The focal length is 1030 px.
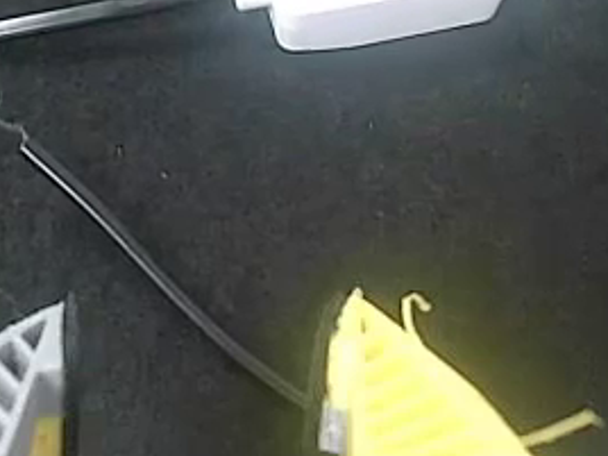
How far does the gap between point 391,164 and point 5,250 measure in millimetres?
79

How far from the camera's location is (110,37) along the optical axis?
0.706 feet

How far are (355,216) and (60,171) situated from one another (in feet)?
0.19

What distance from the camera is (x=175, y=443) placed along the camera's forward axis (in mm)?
183

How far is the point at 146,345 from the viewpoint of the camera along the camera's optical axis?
189mm

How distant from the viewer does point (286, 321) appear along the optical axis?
19.5 cm

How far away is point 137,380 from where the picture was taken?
18.7cm

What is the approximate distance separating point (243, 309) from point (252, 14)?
0.220 feet

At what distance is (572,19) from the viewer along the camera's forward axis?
0.761 ft

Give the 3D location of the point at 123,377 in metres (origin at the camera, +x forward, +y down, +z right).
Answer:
(0.186, 0.027, -0.033)

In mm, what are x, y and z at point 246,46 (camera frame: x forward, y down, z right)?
(218, -39, -12)

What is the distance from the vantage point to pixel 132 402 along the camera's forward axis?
0.18m

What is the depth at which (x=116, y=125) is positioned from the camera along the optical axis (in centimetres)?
20.7

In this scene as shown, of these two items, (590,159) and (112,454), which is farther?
(590,159)

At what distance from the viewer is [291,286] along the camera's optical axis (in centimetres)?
19.8

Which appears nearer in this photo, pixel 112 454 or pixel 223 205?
pixel 112 454

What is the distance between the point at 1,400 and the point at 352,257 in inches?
3.99

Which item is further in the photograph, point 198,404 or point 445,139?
point 445,139

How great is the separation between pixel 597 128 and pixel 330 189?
58 millimetres

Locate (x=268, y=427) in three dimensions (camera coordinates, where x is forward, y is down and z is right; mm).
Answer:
(187, 35, -6)

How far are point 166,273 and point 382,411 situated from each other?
90 millimetres
